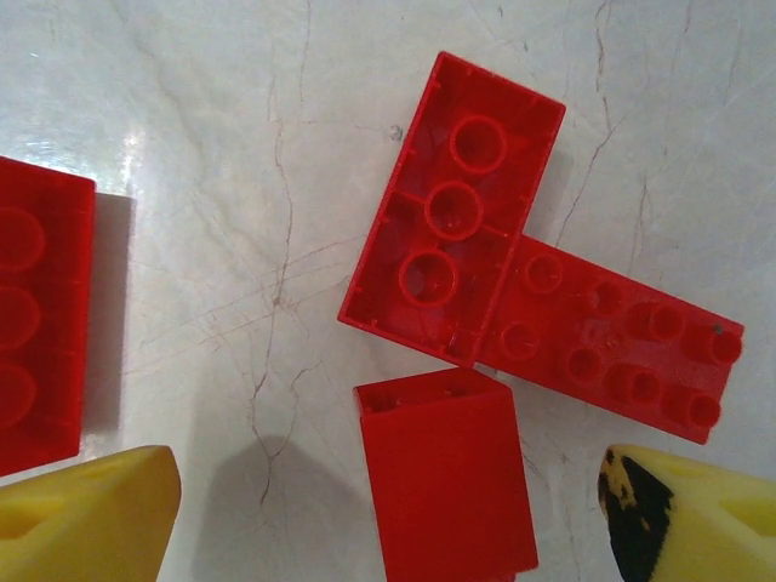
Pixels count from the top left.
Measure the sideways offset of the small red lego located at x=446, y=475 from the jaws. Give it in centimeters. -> 1.1 right
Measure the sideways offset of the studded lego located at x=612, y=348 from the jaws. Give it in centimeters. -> 5.3 right
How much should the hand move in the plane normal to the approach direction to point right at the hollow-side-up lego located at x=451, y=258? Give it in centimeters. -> 1.3 right, 3.3 up
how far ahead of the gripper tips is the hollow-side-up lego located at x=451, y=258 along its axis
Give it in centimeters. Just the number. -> 2.9
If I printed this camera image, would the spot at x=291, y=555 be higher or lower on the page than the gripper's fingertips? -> lower
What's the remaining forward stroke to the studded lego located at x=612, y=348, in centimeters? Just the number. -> 2.7
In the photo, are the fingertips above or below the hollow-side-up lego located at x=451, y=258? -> below
